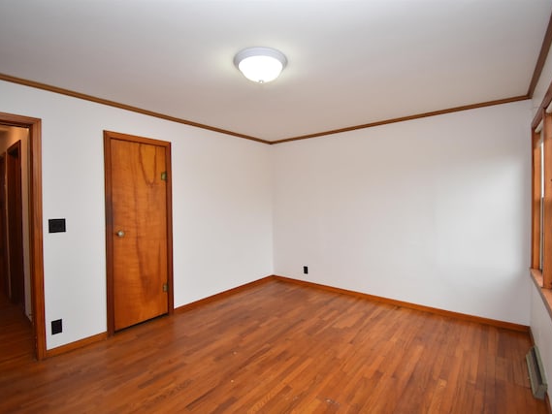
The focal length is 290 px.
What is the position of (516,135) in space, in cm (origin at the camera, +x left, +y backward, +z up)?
(-240, -286, 72)

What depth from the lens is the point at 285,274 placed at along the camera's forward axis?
190 inches

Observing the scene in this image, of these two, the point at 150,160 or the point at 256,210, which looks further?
the point at 256,210

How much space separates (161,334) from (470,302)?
3329mm

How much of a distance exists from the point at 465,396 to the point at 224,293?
2939 millimetres

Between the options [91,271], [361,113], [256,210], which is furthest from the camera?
[256,210]

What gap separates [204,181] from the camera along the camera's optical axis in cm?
385

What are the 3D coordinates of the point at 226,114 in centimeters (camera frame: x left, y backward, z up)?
(58, -336, 107)

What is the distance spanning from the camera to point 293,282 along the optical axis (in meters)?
4.71

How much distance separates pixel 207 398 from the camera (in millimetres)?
1999

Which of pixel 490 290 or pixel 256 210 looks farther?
pixel 256 210

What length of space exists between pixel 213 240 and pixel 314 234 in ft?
5.01

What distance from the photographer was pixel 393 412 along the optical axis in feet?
6.05

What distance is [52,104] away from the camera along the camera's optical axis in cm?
255

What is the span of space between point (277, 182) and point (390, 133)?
1.95 meters

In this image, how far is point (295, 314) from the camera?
11.3ft

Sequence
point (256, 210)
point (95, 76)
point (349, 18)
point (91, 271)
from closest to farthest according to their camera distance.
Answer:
1. point (349, 18)
2. point (95, 76)
3. point (91, 271)
4. point (256, 210)

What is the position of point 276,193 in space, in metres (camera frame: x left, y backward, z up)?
(-0.02, -4.90, 0.23)

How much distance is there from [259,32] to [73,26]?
3.46 ft

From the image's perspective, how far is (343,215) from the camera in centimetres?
411

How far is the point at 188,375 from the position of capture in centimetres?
227

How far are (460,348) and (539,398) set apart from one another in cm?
67
